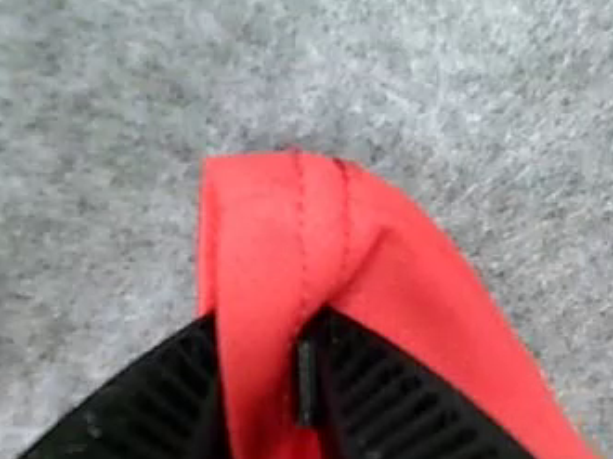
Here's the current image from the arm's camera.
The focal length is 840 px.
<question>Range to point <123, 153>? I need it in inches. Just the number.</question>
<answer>4.5</answer>
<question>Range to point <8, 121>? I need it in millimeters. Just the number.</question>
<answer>111</answer>
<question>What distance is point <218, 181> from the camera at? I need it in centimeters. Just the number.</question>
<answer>11.4</answer>
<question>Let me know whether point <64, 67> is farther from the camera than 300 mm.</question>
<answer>no</answer>
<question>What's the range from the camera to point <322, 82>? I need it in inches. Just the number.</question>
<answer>4.6</answer>
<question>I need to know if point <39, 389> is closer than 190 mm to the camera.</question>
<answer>yes</answer>
